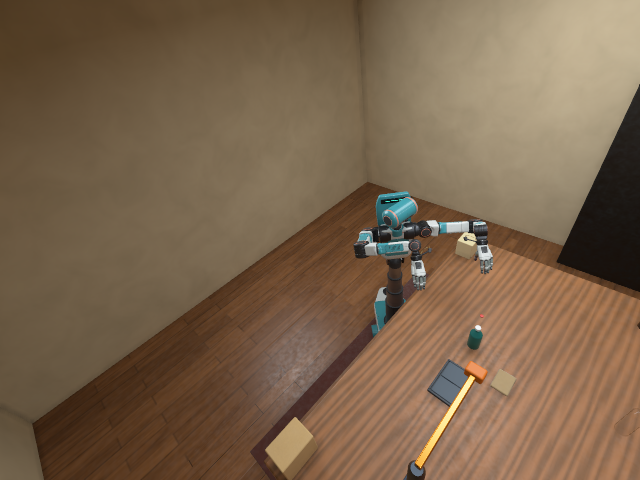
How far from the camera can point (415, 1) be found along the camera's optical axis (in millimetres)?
3373

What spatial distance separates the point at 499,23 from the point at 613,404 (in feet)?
10.52

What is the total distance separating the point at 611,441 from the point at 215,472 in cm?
257.2

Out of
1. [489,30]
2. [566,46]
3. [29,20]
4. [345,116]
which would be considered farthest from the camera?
[345,116]

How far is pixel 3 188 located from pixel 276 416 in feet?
8.83

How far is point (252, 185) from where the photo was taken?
147.21 inches

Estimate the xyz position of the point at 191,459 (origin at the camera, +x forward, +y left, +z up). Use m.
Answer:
(2.541, 1.039, -1.775)

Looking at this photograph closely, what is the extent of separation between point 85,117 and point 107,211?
0.77 metres

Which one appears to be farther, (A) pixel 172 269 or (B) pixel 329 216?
(B) pixel 329 216

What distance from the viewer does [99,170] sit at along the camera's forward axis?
2594 millimetres

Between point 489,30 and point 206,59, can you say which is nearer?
point 206,59

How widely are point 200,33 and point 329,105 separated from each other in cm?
181.6

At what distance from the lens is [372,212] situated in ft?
15.48

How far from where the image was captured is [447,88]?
11.914ft

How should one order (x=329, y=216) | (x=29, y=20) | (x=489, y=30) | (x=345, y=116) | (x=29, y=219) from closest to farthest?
(x=29, y=20) < (x=29, y=219) < (x=489, y=30) < (x=345, y=116) < (x=329, y=216)

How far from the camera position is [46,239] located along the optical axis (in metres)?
2.51

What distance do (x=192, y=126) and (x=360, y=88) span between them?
2524mm

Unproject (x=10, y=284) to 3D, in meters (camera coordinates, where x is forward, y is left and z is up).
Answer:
(2.459, 2.422, -0.348)

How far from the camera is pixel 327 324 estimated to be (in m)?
3.33

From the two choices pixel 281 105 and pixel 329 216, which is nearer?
pixel 281 105

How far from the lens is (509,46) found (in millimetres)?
3015

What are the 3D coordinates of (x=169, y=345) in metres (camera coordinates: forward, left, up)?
(3.420, 1.638, -1.148)

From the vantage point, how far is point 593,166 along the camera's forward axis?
3.06 metres
